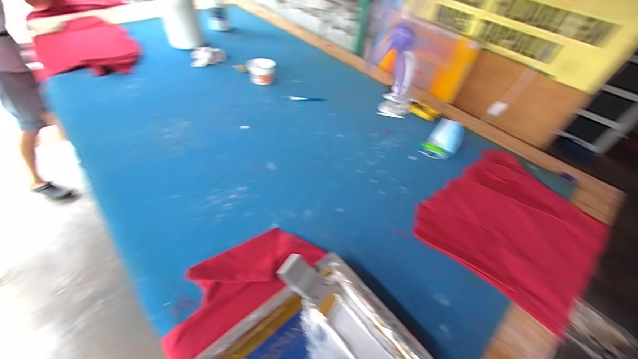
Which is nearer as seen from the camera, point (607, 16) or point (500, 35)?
point (607, 16)

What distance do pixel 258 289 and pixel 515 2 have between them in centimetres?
124.2

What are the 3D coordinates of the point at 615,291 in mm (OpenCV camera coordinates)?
(1480, 559, 1357)

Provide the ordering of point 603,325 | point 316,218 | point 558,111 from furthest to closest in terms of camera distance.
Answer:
point 603,325 → point 558,111 → point 316,218

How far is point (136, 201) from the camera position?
73.5cm

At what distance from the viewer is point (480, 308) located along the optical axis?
57.4 centimetres

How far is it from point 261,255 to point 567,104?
1.195 meters

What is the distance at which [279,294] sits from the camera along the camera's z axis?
1.782ft

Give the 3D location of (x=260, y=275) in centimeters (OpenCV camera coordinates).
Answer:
(-12.9, 21.1, 59.9)

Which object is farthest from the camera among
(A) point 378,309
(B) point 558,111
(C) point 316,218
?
(B) point 558,111

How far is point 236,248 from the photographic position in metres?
0.627

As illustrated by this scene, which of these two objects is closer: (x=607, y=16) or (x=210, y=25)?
(x=607, y=16)

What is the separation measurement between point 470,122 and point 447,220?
577 mm

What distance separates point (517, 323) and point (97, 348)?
165.2 cm

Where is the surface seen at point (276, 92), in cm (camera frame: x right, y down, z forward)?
(-17.3, -35.8, 111.8)

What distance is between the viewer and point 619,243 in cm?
144.3

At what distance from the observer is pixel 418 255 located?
66.8 cm

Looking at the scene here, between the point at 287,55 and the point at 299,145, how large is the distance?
683 mm

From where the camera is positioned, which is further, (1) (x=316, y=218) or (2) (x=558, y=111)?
(2) (x=558, y=111)

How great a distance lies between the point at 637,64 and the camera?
70.57 inches

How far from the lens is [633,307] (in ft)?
4.189

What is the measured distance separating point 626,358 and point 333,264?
1630 millimetres

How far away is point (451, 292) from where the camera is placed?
60.3 centimetres
